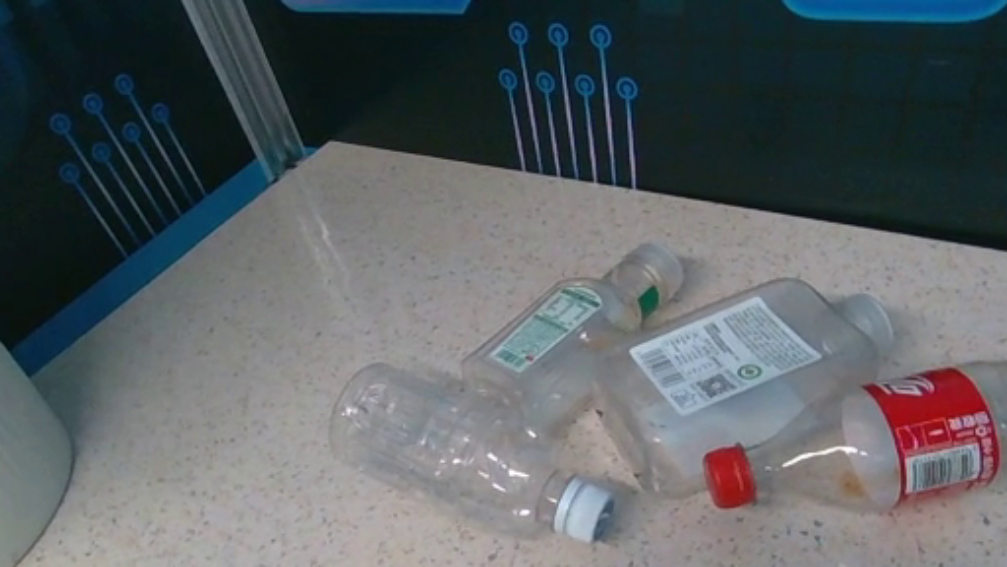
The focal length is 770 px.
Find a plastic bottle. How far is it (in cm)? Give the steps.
Pixel: (427, 436)
Endpoints: (341, 398), (613, 512)
Size in pixels = √((613 − 341)² + (512 − 398)²) = 295 px
Real size ≈ 16.2 cm
Depth = focal length × real size ÷ size in pixels = 770 × 16.2 ÷ 295 = 42.3 cm
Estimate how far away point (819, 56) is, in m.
0.492
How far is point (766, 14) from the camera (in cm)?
49.4
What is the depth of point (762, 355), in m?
0.415
